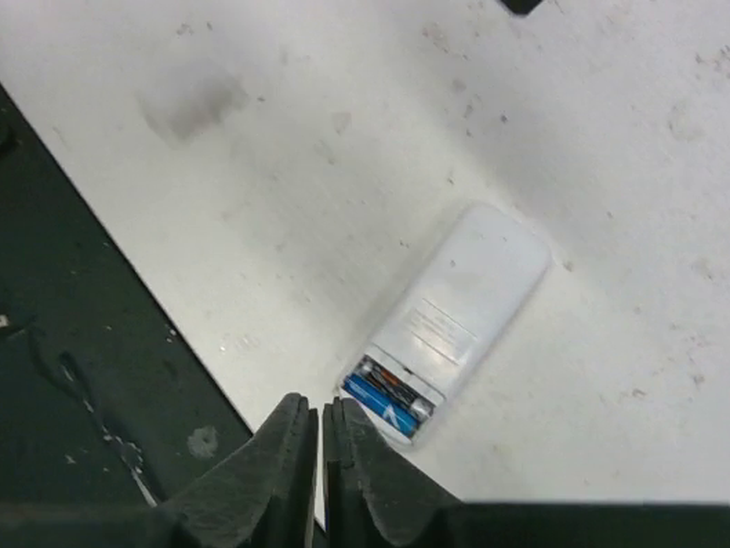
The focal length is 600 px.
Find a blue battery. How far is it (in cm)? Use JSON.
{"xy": [388, 410], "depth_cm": 30.8}
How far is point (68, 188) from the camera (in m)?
0.35
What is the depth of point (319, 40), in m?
0.36
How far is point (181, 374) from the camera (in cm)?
32.9
